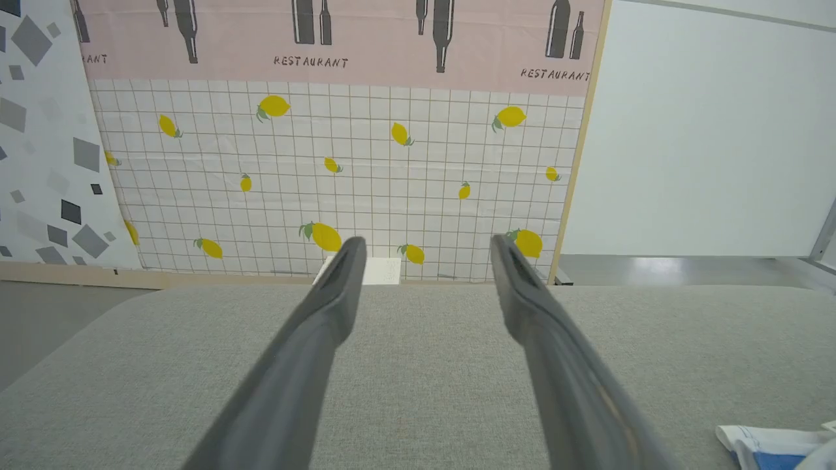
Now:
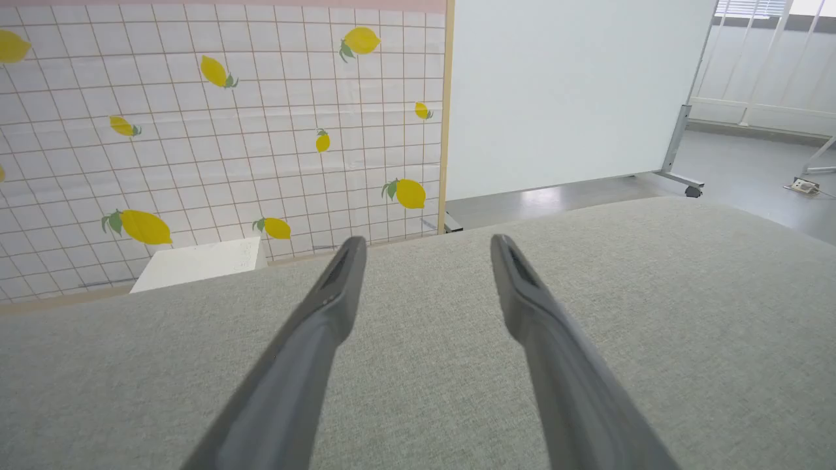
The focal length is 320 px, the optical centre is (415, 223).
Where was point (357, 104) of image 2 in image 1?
[498, 165]
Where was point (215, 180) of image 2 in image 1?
[381, 210]
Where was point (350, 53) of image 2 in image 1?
[500, 126]
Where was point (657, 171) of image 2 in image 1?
[804, 257]
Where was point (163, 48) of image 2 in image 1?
[370, 115]
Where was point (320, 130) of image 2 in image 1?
[464, 182]
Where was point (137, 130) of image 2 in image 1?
[340, 169]
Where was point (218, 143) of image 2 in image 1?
[390, 184]
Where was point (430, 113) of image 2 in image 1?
[558, 177]
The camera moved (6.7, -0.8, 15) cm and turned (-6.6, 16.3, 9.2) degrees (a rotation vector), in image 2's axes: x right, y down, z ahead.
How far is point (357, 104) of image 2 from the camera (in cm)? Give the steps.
Match in image 1: (498, 165)
Lens distortion: small
With the camera's turn undone = (498, 165) rotated by (6.6, -16.3, -9.2) degrees = (393, 123)
Parallax in x = 393 - 357 = 36 px
Pixels from centre = 393 - 415 = -22 px
Depth = (focal length · move right - pixels from centre · move ahead) / parallax = (320 · 6.7 - (-22) · 15) / 36 = (2144 - (-330)) / 36 = 2474 / 36 = 68.7 cm
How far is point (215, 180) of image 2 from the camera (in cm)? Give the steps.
Match in image 1: (381, 210)
Lens distortion: small
With the camera's turn undone = (381, 210) rotated by (6.6, -16.3, -9.2) degrees = (278, 184)
Parallax in x = 278 - 215 = 63 px
Pixels from centre = 278 - 415 = -137 px
Depth = (focal length · move right - pixels from centre · move ahead) / parallax = (320 · 6.7 - (-137) · 15) / 63 = (2144 - (-2055)) / 63 = 4199 / 63 = 66.7 cm
